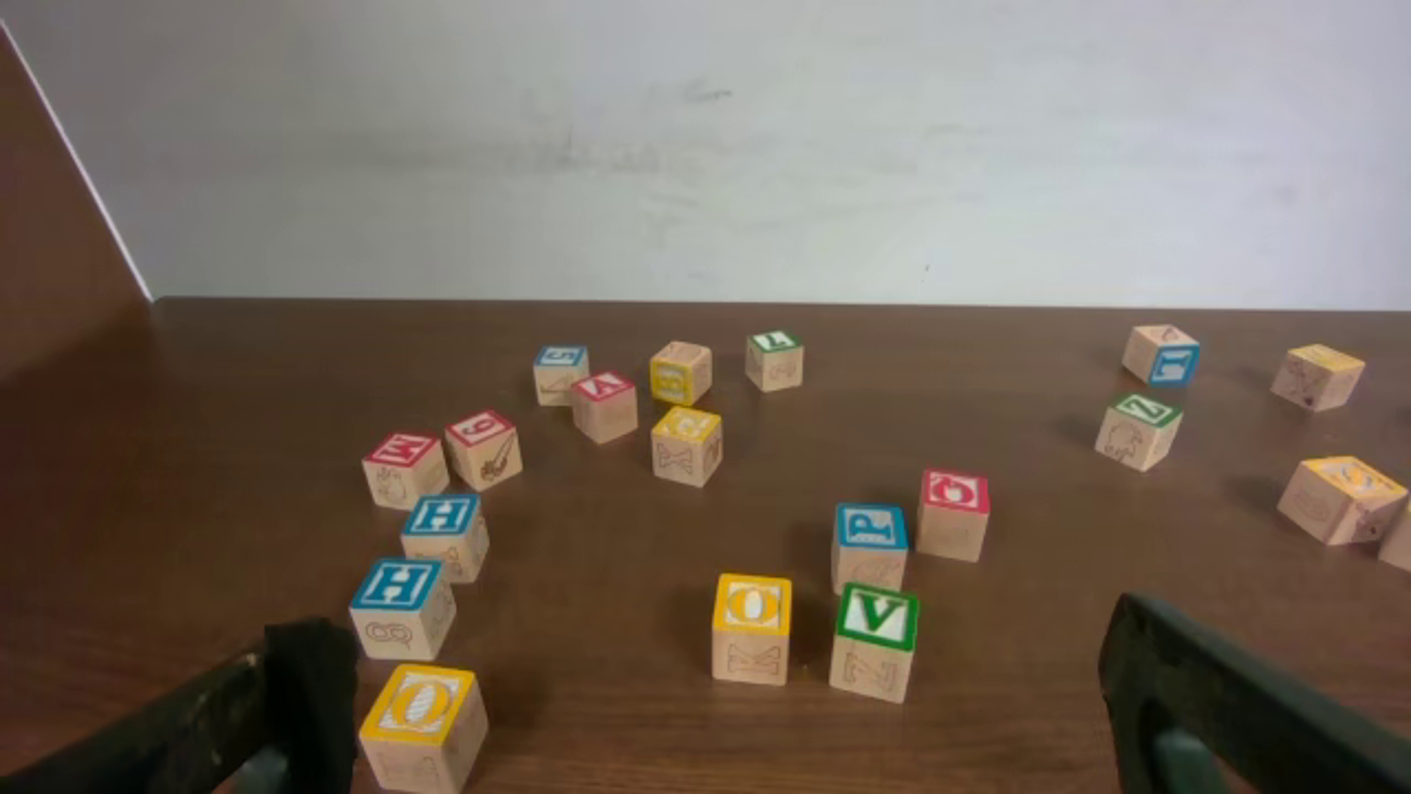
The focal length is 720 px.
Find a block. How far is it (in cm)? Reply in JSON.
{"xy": [752, 598], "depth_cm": 29.1}
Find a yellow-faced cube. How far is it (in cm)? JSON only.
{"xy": [688, 433], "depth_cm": 39.6}
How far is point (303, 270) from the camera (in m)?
0.64
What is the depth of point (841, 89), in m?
0.53
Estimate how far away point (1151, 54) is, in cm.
50.8
